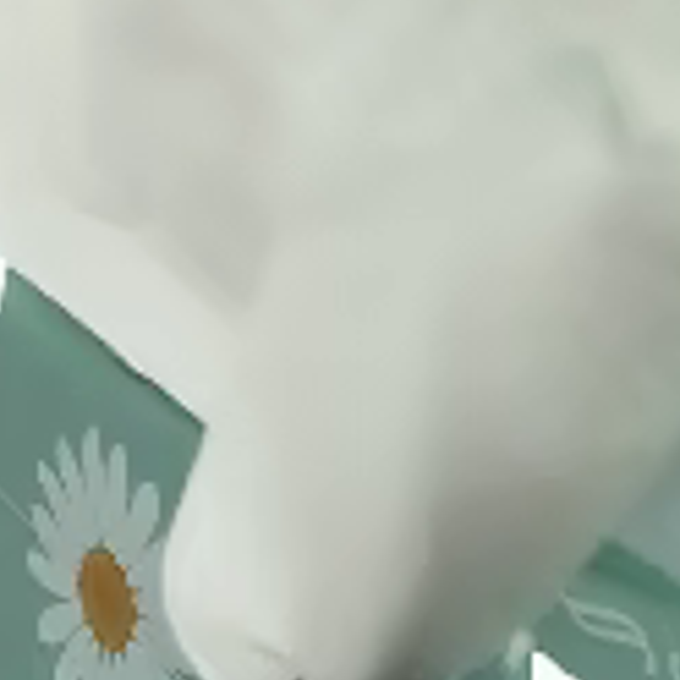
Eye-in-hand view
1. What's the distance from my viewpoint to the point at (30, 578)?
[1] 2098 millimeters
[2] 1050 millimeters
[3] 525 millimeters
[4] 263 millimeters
[3] 525 millimeters
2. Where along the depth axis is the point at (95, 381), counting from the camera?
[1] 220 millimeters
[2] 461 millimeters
[2] 461 millimeters
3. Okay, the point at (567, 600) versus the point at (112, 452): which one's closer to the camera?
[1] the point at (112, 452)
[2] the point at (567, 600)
[2] the point at (567, 600)
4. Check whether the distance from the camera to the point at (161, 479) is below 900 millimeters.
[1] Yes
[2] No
[1] Yes
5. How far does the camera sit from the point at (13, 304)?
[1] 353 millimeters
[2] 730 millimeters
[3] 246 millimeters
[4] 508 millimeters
[4] 508 millimeters
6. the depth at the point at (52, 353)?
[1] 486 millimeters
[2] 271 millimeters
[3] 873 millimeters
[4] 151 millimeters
[1] 486 millimeters
